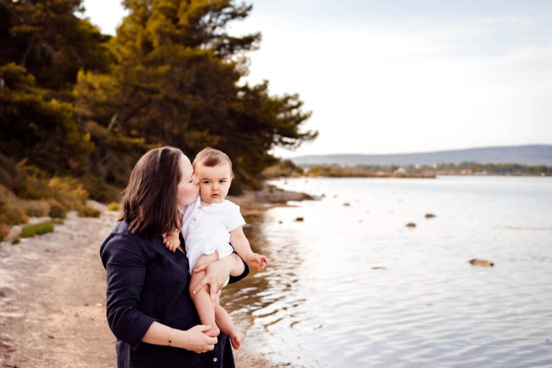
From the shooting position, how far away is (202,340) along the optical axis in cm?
235

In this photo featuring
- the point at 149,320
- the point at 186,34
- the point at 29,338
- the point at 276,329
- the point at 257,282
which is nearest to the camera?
the point at 149,320

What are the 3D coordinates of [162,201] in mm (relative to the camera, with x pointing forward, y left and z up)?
(2332, 458, -70)

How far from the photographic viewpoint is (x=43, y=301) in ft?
25.4

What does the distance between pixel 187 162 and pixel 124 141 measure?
2589 centimetres

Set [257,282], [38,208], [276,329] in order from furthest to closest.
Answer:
[38,208]
[257,282]
[276,329]

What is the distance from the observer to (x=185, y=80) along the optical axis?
31266 millimetres

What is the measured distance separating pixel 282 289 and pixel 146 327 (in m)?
8.70

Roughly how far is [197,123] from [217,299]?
3245 cm

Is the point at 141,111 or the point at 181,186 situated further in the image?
the point at 141,111

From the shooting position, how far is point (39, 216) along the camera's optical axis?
14.9 m

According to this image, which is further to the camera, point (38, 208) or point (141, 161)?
point (38, 208)

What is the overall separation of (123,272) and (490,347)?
6682 millimetres

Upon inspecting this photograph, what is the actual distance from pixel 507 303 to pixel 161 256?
9681mm

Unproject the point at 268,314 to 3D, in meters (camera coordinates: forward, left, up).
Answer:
(8.74, 0.11, -1.98)

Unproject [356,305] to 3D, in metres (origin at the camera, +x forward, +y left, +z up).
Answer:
(9.78, -1.36, -2.05)

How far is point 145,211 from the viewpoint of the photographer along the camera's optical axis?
7.55 ft

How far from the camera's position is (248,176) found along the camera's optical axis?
47.2 metres

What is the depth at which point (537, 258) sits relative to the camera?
55.1 ft

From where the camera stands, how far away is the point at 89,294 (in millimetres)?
8711

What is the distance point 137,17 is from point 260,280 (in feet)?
95.5

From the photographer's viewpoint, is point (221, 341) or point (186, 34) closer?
point (221, 341)

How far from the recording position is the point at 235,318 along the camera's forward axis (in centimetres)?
834
